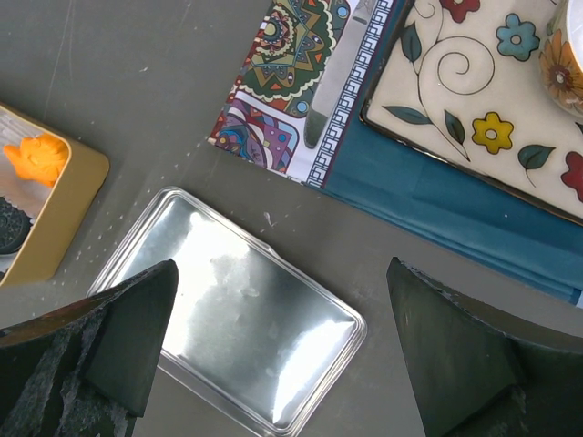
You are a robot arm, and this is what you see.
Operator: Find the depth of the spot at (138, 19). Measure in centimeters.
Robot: approximately 29.4 cm
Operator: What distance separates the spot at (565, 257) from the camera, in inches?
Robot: approximately 10.9 in
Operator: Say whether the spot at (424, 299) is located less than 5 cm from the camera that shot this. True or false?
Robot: false
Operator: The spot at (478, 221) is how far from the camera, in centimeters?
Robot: approximately 28.1 cm
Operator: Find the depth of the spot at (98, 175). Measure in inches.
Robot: approximately 10.8 in
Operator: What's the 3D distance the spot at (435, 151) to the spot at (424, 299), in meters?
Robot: approximately 0.189 m
